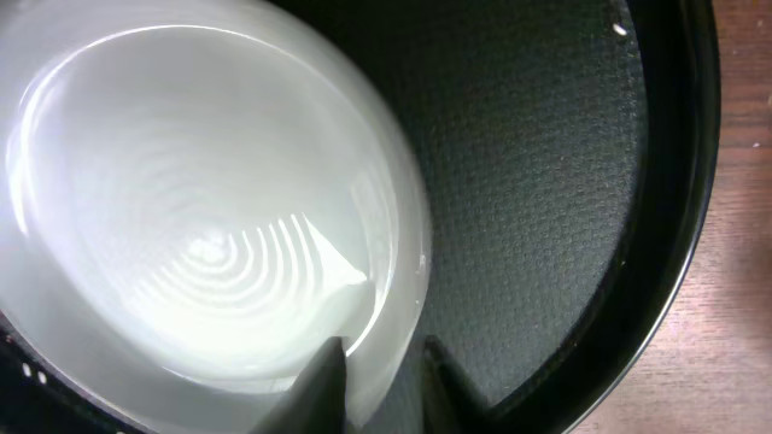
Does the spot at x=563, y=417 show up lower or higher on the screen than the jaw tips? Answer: Lower.
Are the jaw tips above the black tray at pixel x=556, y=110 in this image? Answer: No.
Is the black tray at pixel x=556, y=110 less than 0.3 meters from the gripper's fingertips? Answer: Yes.
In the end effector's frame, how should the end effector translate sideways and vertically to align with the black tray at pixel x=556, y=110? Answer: Right 0.073 meters, up 0.040 meters.
